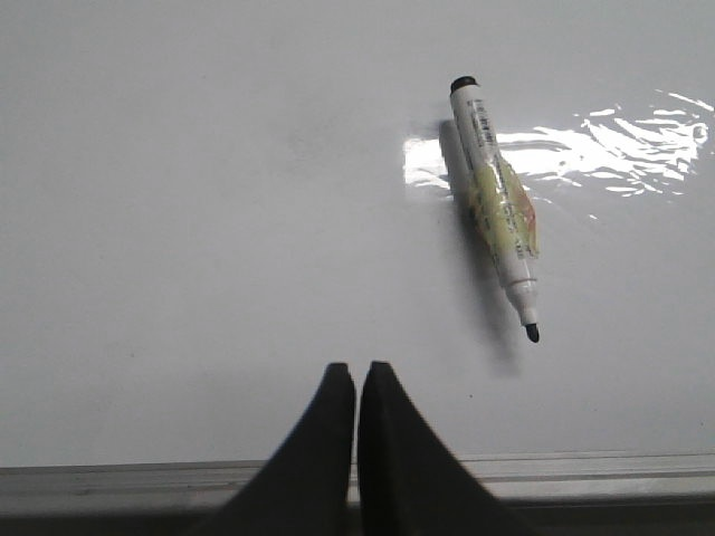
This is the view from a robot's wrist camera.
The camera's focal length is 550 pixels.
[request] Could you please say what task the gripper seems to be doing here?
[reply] Reaching for a marker
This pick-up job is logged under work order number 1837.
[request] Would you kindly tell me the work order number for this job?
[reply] The work order number is 1837.
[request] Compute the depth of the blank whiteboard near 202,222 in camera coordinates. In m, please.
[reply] 0.269
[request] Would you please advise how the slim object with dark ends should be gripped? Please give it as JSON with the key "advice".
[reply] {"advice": "Grip it gently around the middle of its body and avoid touching the dark tip."}
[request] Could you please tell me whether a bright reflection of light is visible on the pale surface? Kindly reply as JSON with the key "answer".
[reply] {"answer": "yes"}
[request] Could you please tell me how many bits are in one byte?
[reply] Eight bits
